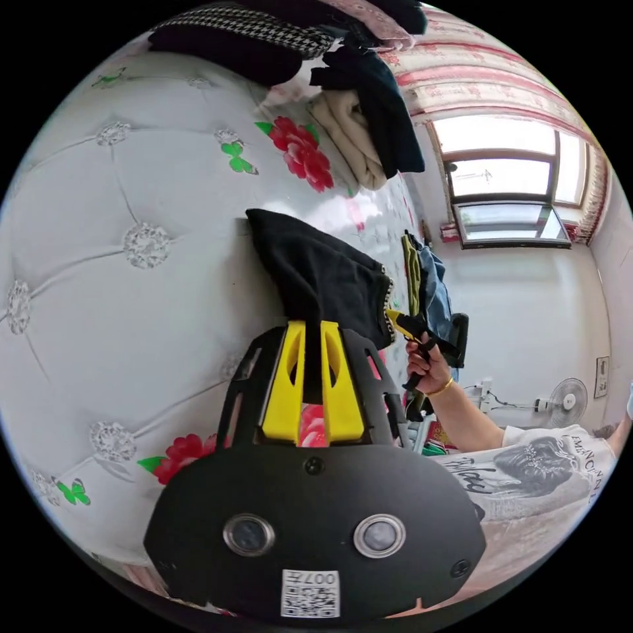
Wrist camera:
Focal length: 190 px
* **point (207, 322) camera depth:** 15.3 cm.
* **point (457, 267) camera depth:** 211.0 cm.
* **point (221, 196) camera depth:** 15.8 cm.
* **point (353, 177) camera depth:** 43.3 cm.
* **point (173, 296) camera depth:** 12.8 cm.
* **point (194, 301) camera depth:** 14.3 cm.
